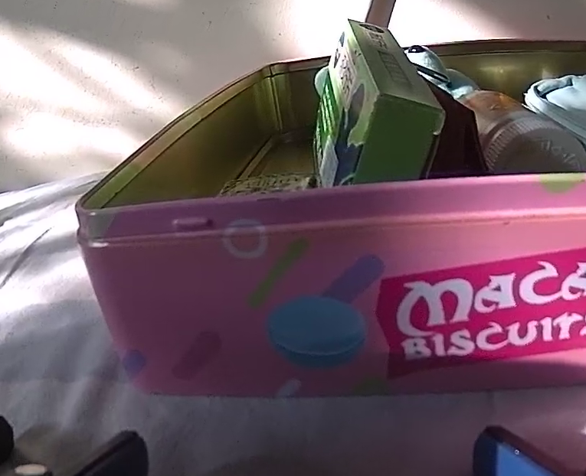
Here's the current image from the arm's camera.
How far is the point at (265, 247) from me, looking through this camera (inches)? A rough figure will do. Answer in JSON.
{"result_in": 6}
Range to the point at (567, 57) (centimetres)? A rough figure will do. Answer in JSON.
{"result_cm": 38}
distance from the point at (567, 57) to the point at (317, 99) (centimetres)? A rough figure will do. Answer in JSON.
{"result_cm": 20}
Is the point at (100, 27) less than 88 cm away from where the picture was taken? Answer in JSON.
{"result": true}
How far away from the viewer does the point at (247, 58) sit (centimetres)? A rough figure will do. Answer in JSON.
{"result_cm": 46}
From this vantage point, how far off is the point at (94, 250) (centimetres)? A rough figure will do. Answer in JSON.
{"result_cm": 17}
